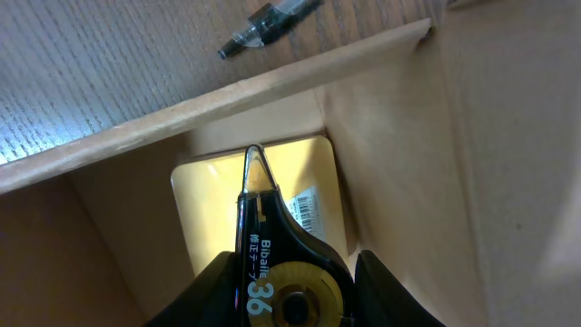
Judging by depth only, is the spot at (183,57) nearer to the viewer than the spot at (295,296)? no
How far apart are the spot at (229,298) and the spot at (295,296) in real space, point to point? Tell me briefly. Around 1.8 cm, point to point.
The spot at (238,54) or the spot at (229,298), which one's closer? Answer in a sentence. The spot at (229,298) is closer.
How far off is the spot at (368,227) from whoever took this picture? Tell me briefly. Somewhere near 15.4 cm.
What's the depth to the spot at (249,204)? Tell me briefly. About 8.3 cm from the camera.
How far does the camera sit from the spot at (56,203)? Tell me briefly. Maybe 11.8 cm.
